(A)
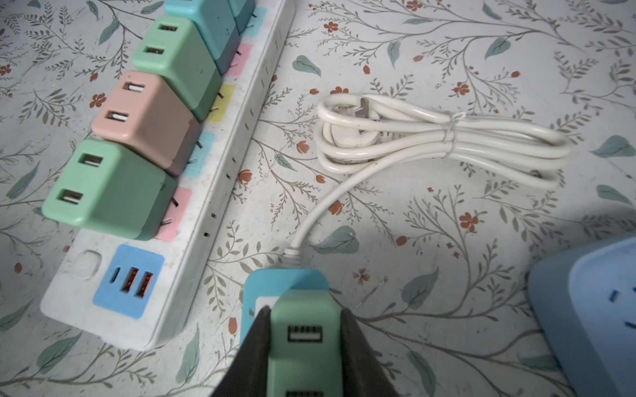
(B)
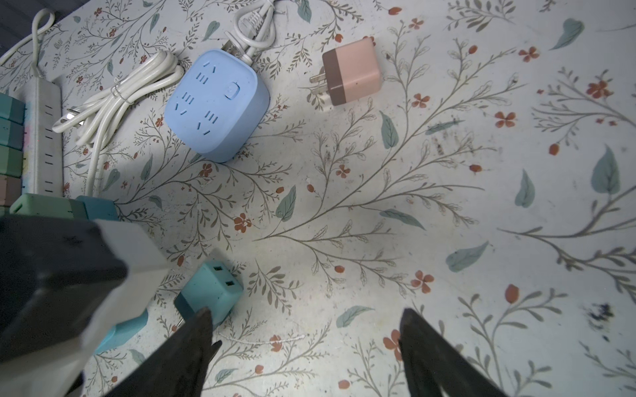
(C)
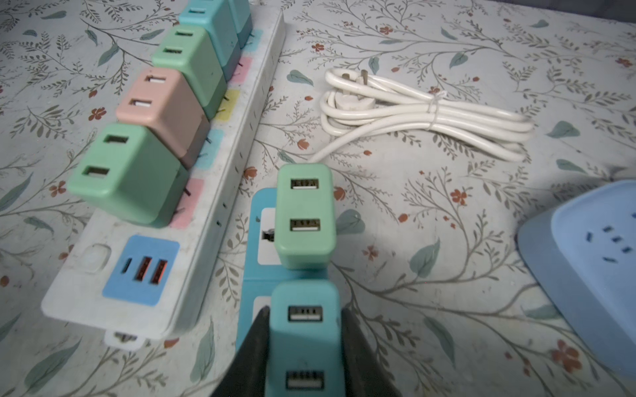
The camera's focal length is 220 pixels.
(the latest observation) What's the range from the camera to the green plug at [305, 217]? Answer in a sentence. I'd estimate 9.4 centimeters.
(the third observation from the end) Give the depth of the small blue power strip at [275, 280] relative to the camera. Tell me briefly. 12.9 centimeters or so.
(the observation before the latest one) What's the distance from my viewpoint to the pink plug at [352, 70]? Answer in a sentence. The camera is 19.0 centimeters from the pink plug at [352, 70].
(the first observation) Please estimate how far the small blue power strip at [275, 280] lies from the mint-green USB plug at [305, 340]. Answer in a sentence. I get 5.3 centimeters.
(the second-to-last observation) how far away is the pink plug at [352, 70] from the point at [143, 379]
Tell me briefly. Best guess: 21.2 centimeters.
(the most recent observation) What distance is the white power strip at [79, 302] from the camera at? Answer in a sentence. It's roughly 12.4 centimeters from the lens.
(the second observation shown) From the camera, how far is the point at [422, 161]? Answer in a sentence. It's 18.4 centimeters away.
